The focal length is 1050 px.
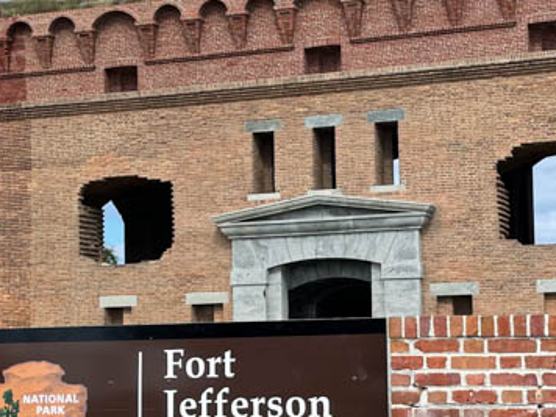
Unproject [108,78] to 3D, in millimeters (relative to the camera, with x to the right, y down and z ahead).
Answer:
(-3504, -2675, 22065)

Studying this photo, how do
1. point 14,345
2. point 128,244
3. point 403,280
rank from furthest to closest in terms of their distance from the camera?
point 128,244 → point 403,280 → point 14,345

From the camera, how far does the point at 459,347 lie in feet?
16.7

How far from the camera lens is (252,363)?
5500 mm

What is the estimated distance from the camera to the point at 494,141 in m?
19.1

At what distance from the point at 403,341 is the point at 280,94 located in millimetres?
15604

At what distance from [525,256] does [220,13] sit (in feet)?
25.8

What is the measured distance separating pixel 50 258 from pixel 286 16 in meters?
6.83

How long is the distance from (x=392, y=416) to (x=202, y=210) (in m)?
15.6

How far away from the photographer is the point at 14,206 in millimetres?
21976

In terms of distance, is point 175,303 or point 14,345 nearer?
point 14,345

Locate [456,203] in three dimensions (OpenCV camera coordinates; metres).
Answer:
(3.26, -0.09, 19.08)

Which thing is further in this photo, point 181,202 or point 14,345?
point 181,202

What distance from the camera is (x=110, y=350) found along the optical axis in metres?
5.71

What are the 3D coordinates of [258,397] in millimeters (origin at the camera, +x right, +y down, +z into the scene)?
(-102, 988, 5450)

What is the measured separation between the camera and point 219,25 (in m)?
21.4

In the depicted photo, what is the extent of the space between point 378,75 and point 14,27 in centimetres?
818

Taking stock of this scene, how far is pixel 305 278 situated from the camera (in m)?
20.0

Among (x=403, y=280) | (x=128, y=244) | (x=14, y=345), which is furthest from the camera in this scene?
(x=128, y=244)

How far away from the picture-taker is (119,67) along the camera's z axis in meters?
21.9

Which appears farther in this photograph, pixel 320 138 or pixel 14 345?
pixel 320 138

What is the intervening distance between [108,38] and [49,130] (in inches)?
89.5

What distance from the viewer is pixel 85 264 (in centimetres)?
2137
